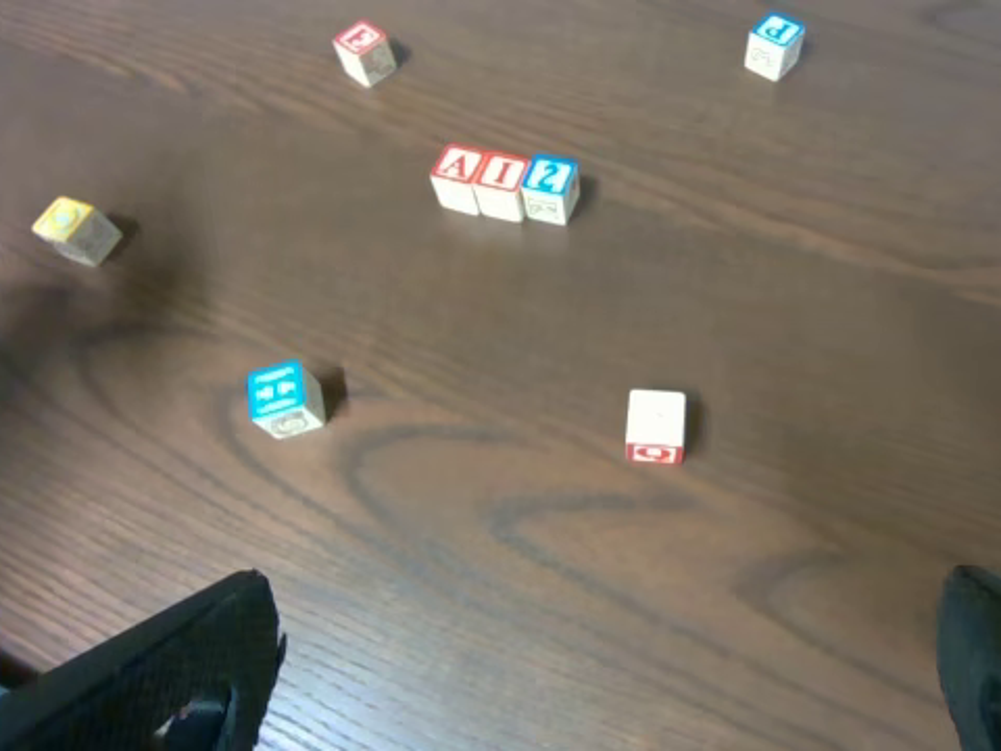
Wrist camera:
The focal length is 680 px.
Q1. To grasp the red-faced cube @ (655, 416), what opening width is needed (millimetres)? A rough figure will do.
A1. 28 mm

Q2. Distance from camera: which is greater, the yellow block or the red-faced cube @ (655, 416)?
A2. The yellow block

